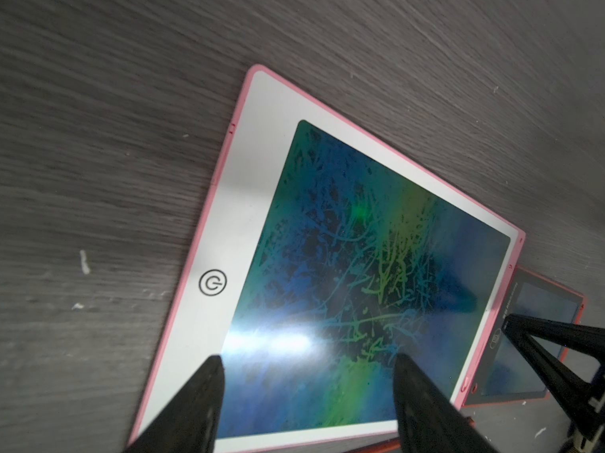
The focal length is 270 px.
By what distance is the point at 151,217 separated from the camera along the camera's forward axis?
0.113 meters

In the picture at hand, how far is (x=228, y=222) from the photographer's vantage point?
127mm

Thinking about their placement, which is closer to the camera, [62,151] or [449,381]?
[62,151]

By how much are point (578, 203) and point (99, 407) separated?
1.513 feet

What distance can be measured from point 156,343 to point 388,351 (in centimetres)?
15.7

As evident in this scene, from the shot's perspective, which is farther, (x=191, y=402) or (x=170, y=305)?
(x=170, y=305)

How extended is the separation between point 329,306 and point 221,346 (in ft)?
0.216

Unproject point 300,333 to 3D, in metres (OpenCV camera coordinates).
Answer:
(-0.001, 0.059, 0.159)

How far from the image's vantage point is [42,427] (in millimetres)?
111

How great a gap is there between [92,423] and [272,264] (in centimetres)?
10.3

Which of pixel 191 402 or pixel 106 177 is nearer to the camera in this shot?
pixel 191 402

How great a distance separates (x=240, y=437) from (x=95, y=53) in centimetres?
18.8

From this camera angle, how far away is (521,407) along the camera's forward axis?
35.4cm

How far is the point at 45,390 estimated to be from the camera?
0.108 meters

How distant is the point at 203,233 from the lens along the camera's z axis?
0.123 meters

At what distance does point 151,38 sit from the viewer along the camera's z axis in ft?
0.330

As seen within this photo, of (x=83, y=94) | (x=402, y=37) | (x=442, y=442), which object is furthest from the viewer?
(x=402, y=37)

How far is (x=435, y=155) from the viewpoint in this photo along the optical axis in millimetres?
185

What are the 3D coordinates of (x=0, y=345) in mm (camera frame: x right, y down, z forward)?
(-113, 42, 99)

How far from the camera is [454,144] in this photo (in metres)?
0.192

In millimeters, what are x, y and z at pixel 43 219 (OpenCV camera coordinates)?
(-96, -2, 97)

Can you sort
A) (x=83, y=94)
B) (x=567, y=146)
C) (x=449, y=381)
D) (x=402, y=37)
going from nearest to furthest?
(x=83, y=94) < (x=402, y=37) < (x=449, y=381) < (x=567, y=146)

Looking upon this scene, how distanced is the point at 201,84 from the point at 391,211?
0.126 meters
